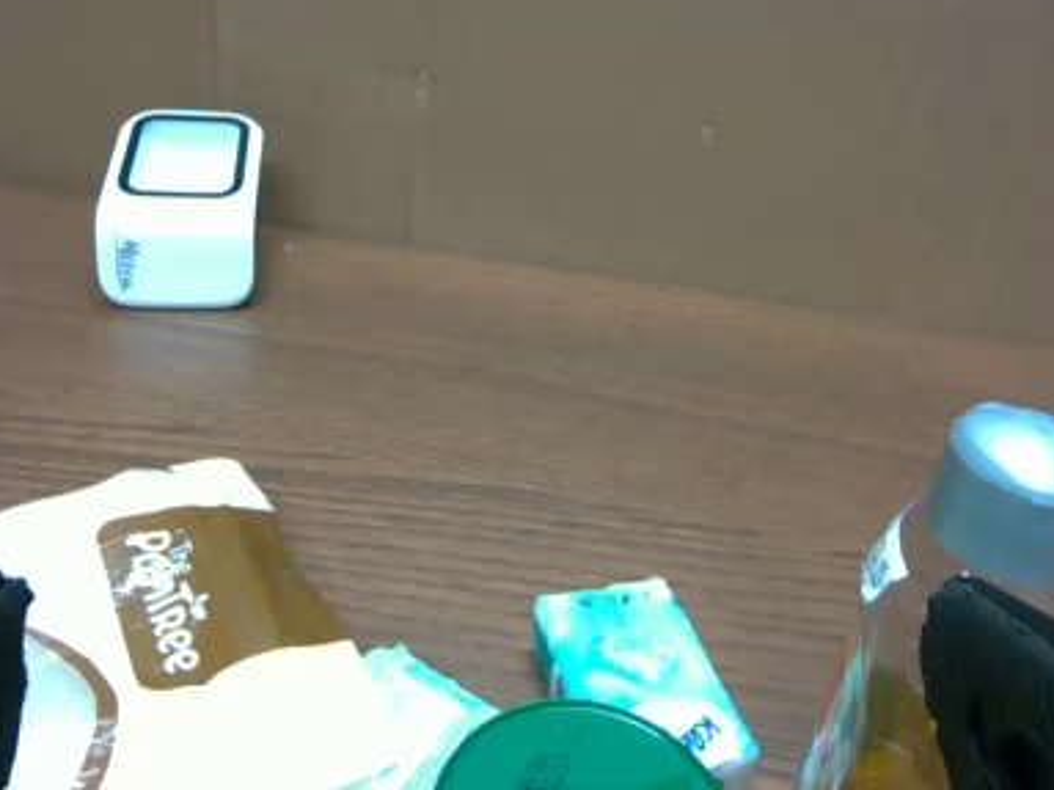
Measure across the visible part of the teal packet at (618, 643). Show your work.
Physical span ≈ 7.0 cm
Opposite edges: (536, 601), (729, 700)
Span in the image = sqrt((729 - 536)^2 + (700 - 601)^2) = 217 px
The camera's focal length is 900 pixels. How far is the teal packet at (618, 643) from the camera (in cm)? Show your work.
Depth = focal length * physical span / span in the image = 900 * 7.0 / 217 = 29.0 cm
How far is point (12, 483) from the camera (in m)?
0.380
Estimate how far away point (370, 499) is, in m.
0.390
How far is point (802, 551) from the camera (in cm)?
38.2
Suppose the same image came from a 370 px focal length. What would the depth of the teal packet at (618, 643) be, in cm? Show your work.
Depth = focal length * physical span / span in the image = 370 * 7.0 / 217 = 11.9 cm
